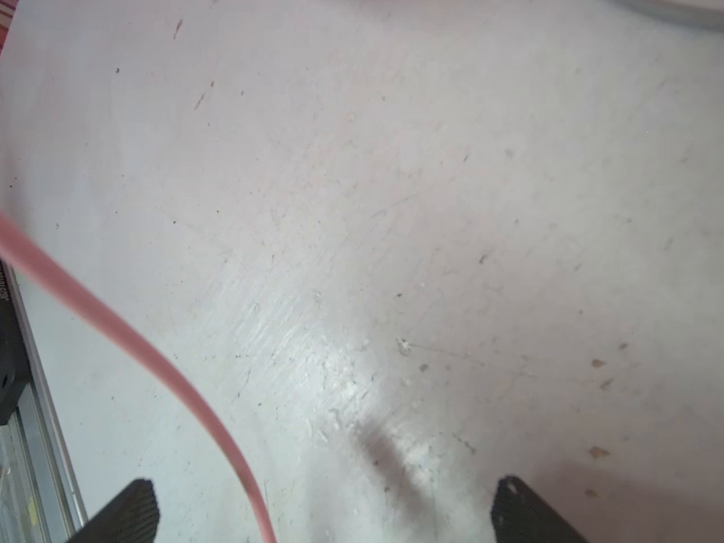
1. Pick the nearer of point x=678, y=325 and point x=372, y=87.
I'd say point x=678, y=325.
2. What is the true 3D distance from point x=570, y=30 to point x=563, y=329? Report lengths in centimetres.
~8.0 cm
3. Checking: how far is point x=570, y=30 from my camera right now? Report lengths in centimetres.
It's about 11.7 cm away.
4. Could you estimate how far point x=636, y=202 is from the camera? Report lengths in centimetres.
Approximately 10.4 cm.
